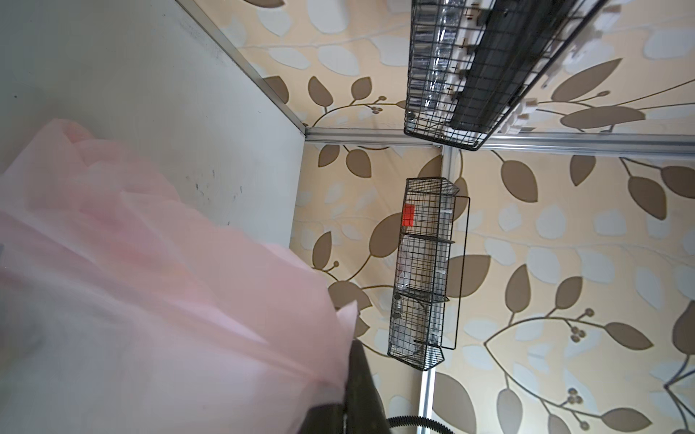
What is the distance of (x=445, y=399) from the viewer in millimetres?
593

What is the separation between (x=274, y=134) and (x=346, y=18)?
0.904 ft

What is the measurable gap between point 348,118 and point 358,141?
8.4 cm

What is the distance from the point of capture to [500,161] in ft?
2.031

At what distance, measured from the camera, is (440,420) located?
590 mm

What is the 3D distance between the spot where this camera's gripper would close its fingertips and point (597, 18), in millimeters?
214

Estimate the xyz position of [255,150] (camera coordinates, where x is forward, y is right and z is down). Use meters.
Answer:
(0.495, -0.186, -0.124)

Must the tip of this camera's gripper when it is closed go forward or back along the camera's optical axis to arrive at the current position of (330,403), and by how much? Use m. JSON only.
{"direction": "back", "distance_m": 0.032}

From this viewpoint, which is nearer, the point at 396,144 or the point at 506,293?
the point at 506,293

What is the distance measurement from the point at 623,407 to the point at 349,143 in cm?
84.6

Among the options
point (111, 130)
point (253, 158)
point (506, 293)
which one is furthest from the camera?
point (506, 293)

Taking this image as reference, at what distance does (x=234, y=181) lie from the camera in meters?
0.449

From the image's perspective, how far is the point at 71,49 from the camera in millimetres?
230

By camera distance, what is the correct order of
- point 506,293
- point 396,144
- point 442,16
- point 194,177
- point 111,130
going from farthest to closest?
1. point 396,144
2. point 506,293
3. point 194,177
4. point 111,130
5. point 442,16

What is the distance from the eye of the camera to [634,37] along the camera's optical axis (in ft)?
1.054

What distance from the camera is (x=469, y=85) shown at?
20.5 centimetres

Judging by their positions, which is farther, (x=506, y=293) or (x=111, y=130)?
(x=506, y=293)

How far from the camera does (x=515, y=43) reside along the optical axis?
0.159 metres

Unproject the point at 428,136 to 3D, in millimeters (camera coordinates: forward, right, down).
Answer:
(288, 97, -88)

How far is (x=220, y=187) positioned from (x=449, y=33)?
0.391 metres

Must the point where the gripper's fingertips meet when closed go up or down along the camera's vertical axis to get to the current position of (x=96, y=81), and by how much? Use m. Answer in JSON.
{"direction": "up", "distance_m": 0.180}

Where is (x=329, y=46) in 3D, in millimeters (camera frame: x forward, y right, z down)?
(410, -29, -268)

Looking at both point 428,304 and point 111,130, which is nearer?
point 111,130

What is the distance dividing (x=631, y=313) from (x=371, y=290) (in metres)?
0.566

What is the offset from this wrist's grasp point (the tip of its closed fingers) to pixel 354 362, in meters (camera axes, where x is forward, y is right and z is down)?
(-0.016, 0.003, -0.006)

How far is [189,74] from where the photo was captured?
0.345m

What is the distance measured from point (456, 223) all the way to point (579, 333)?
34.1 cm
